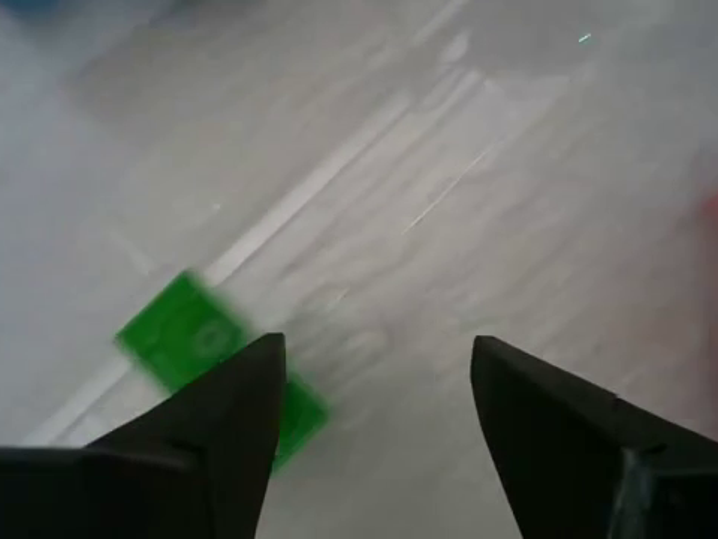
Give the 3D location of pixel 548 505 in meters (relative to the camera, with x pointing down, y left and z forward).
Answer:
(0.036, -0.029, 0.076)

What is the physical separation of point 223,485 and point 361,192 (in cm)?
15.4

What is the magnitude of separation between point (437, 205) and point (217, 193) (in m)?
0.092

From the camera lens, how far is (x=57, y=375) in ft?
0.591

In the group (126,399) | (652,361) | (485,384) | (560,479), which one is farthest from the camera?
(652,361)

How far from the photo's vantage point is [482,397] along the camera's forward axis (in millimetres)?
99

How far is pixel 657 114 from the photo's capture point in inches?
8.85

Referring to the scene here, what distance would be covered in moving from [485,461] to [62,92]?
23.3 cm

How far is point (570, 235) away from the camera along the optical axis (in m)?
0.212

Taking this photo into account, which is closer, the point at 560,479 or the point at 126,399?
the point at 560,479

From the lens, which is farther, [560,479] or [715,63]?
[715,63]

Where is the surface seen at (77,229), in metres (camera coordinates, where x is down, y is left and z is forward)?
(-0.016, 0.116, 0.189)

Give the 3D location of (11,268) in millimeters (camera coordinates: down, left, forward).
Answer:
(0, 141, 184)

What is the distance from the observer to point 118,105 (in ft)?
0.652

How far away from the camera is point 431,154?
21.1cm

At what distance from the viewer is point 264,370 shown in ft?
0.277

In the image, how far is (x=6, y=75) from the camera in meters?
0.195

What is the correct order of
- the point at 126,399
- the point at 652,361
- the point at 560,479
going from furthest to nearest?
the point at 652,361 > the point at 126,399 > the point at 560,479

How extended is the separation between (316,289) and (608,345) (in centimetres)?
12.2

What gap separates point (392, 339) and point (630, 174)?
127 millimetres

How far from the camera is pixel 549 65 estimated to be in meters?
0.223

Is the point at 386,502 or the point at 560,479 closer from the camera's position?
the point at 560,479

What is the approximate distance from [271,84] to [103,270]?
0.105 meters
